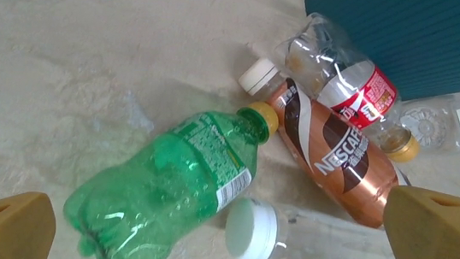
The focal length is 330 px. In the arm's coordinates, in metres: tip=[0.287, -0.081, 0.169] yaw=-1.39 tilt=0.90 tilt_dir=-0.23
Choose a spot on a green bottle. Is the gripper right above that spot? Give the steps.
Green bottle: at (161, 197)
Going straight down, the gripper lands at: (135, 202)
Gap right in the picture: about 0.014 m
Gap up in the picture: about 0.003 m
Picture right, in the arm's axes = (cos(yaw), sin(yaw)) = (cos(-1.39), sin(-1.39)) = (0.180, -0.984)
Picture up, in the arm's axes = (-sin(yaw), cos(yaw)) = (0.984, 0.180)
Move = gap right * picture right + gap up * picture up = 0.014 * (0.180, -0.984) + 0.003 * (0.984, 0.180) = (0.005, -0.013) m
Goal = tip + move = (0.287, -0.081) + (0.005, -0.013) = (0.292, -0.094) m
Distance to move = sqrt(0.005^2 + (-0.013)^2) = 0.014 m
Lined up (within 0.02 m)? 0.014 < 0.02, so yes
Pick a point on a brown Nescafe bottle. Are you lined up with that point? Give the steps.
Brown Nescafe bottle: at (340, 166)
Going straight down, the gripper lands at: (135, 202)
Gap right in the picture: about 0.156 m
Gap up in the picture: about 0.026 m
Picture right, in the arm's axes = (cos(yaw), sin(yaw)) = (cos(-1.39), sin(-1.39)) = (0.180, -0.984)
Picture up, in the arm's axes = (-sin(yaw), cos(yaw)) = (0.984, 0.180)
Move = gap right * picture right + gap up * picture up = 0.156 * (0.180, -0.984) + 0.026 * (0.984, 0.180) = (0.054, -0.149) m
Goal = tip + move = (0.287, -0.081) + (0.054, -0.149) = (0.341, -0.230) m
Distance to move = sqrt(0.054^2 + (-0.149)^2) = 0.158 m
Lined up (within 0.02 m)? 0.158 >= 0.02, so no
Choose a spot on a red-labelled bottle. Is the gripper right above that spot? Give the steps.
Red-labelled bottle: at (340, 72)
Going straight down, the gripper lands at: (135, 202)
Gap right in the picture: about 0.169 m
Gap up in the picture: about 0.106 m
Picture right, in the arm's axes = (cos(yaw), sin(yaw)) = (cos(-1.39), sin(-1.39)) = (0.180, -0.984)
Picture up, in the arm's axes = (-sin(yaw), cos(yaw)) = (0.984, 0.180)
Move = gap right * picture right + gap up * picture up = 0.169 * (0.180, -0.984) + 0.106 * (0.984, 0.180) = (0.135, -0.147) m
Goal = tip + move = (0.287, -0.081) + (0.135, -0.147) = (0.422, -0.228) m
Distance to move = sqrt(0.135^2 + (-0.147)^2) = 0.200 m
Lined up (within 0.02 m)? 0.200 >= 0.02, so no
